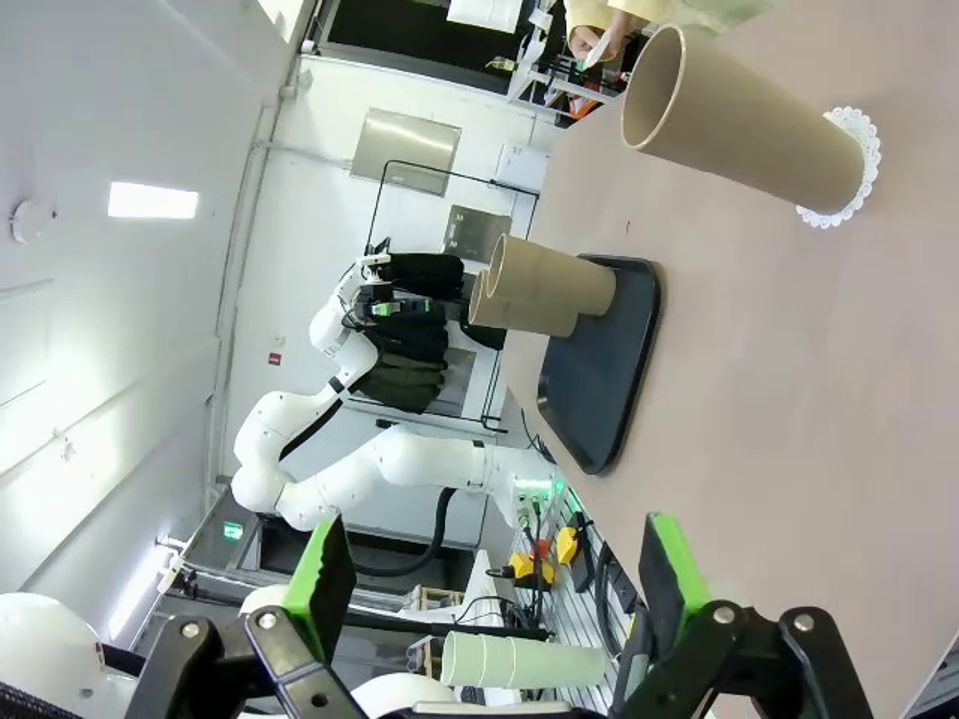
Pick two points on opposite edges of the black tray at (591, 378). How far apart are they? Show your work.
Physical size ≈ 26.4 cm
Edges: (568, 450), (627, 258)
Size in pixels = √((627 - 568)² + (450 - 258)²) = 201 px
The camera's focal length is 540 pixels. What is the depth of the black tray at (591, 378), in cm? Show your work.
Distance = focal length · physical size / size in pixels = 540 · 26.4 / 201 = 70.9 cm
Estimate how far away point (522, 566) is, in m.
1.075
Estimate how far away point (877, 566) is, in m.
0.235
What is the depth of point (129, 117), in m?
2.021
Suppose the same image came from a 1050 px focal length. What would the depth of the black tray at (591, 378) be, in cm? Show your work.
Distance = focal length · physical size / size in pixels = 1050 · 26.4 / 201 = 137.9 cm
